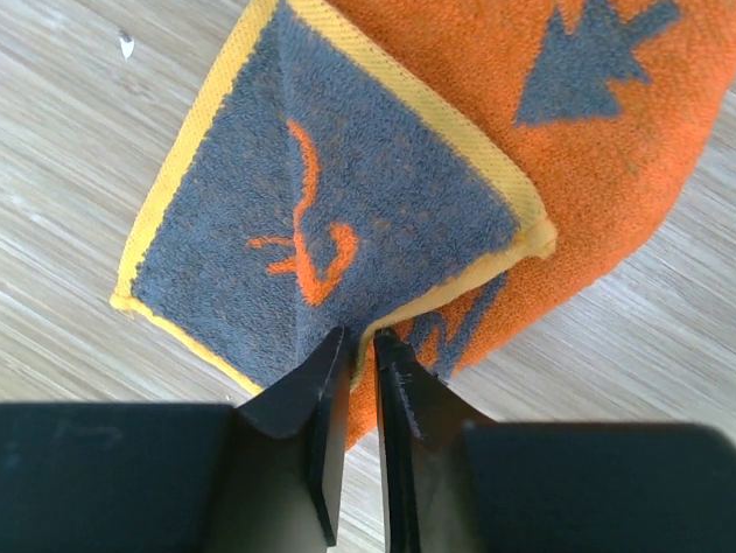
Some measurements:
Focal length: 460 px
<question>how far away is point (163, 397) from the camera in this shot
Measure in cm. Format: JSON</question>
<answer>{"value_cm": 20.2}</answer>
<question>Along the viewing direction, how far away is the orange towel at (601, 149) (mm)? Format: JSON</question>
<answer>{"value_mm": 111}</answer>
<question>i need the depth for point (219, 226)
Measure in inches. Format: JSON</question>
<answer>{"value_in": 6.2}</answer>
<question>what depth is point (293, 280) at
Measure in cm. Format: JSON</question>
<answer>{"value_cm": 15.8}</answer>
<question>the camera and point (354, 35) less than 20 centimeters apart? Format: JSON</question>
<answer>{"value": true}</answer>
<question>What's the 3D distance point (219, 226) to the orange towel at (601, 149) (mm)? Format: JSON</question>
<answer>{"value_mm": 118}</answer>
